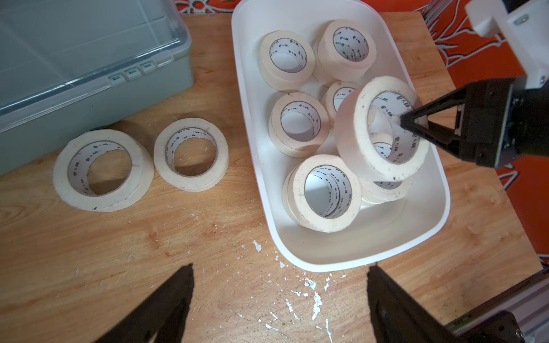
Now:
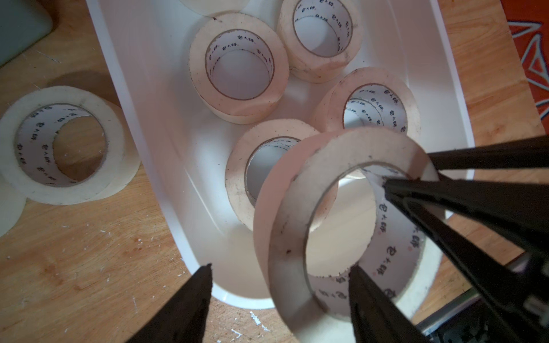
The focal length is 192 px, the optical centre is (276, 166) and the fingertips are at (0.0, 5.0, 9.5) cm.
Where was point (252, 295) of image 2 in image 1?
[309, 262]
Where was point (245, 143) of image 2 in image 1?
[305, 165]
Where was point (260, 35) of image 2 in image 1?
[314, 106]
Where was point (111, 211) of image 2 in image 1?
[201, 201]
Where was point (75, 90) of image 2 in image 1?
[205, 121]
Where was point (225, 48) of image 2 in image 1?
[289, 110]
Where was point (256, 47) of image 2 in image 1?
[309, 111]
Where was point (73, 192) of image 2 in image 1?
[192, 181]
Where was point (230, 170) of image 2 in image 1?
[296, 179]
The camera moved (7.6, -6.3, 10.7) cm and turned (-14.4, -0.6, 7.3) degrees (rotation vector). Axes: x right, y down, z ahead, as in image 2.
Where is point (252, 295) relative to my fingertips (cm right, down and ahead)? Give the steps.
Match in image 1: (309, 262)
Lens distortion: small
Without the rotation = (309, 262) rotated by (14.4, 0.6, -7.3) degrees = (316, 203)
Disparity in y = 203 − 295 = -92 px
Pixels from centre = 203 − 166 = 37 px
Depth = (focal length × move down − pixels from centre × move ahead) ÷ disparity = (192 × (-6.3) − 37 × 10.7) ÷ (-92) = (-1209.6 − 395.9) ÷ (-92) = -1605.5 ÷ (-92) = 17.5 cm
Right of the camera ≈ -2.2 cm
Down from the camera ≈ 11.1 cm
From the fingertips = (right, down, depth) − fingertips = (-2.2, 11.1, 17.5) − (0.0, 5.0, 9.5) = (-2.2, 6.1, 8.0) cm
If I closed now, would that point be between the fingertips? no
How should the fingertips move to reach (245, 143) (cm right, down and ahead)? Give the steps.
Match in image 1: (305, 165)
Lens distortion: small
Without the rotation = (305, 165) rotated by (14.4, 0.6, -7.3) degrees = (305, 112)
Disparity in x = 305 − 245 = 60 px
Pixels from centre = 305 − 276 = 29 px
Depth = (focal length × move right − pixels from centre × move ahead) ÷ disparity = (192 × 7.6 − 29 × 10.7) ÷ 60 = (1459.2 − 310.3) ÷ 60 = 1148.9 ÷ 60 = 19.1 cm
Right of the camera ≈ -3.1 cm
Down from the camera ≈ -2.1 cm
From the fingertips = (right, down, depth) − fingertips = (-3.1, -2.1, 19.1) − (0.0, 5.0, 9.5) = (-3.1, -7.1, 9.6) cm
If I closed now, would that point be between the fingertips? no
